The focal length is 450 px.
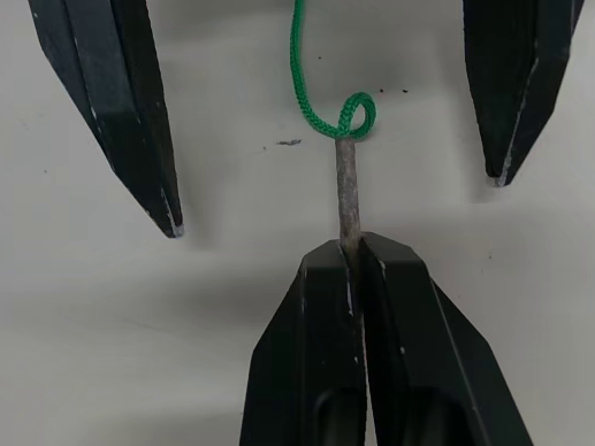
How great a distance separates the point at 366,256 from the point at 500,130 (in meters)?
0.038

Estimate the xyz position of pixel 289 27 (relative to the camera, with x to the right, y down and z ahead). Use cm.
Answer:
(-0.2, -5.1, 11.6)

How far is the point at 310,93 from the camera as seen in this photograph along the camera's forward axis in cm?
11.2

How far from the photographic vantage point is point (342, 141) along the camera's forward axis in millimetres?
110

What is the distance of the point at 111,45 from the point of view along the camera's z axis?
0.253 ft

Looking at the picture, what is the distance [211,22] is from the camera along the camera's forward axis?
0.380 ft

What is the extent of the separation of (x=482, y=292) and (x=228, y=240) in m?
0.062

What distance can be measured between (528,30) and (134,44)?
0.072 m

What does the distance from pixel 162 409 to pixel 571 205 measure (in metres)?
0.109

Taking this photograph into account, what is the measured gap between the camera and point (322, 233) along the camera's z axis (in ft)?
0.355

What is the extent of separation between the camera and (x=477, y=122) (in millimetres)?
111

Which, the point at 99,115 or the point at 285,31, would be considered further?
the point at 285,31

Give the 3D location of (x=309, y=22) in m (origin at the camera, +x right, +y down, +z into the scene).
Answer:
(0.003, -0.052, 0.115)

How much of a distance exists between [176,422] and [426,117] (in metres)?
0.094

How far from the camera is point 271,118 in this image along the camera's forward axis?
0.112m

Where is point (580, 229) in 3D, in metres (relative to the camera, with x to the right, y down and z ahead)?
(0.069, 0.002, 0.107)

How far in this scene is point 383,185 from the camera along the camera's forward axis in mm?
109

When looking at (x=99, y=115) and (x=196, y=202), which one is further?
(x=196, y=202)

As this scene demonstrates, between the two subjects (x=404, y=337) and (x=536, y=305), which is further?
(x=536, y=305)

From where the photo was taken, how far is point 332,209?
0.109 metres
